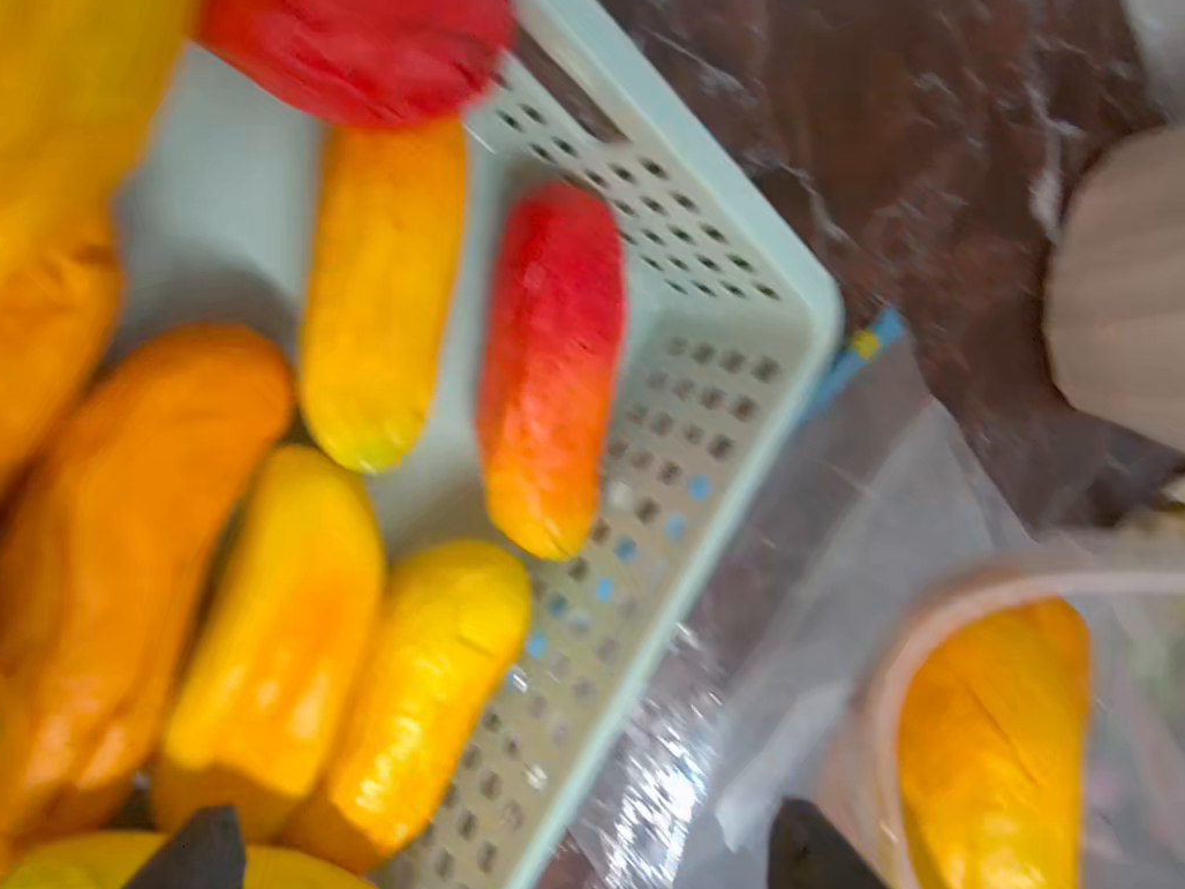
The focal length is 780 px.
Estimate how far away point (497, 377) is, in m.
0.26
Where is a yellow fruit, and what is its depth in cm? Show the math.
Location: (991, 738)
Edge pixels: (905, 829), (1079, 834)
Size in the image = √((1079 - 905)² + (834 - 829)²) = 174 px
Physical size ≈ 4.6 cm
Distance = focal length × physical size / size in the image = 780 × 4.6 / 174 = 20.6 cm
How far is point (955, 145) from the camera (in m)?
0.38
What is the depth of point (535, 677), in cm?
27.3
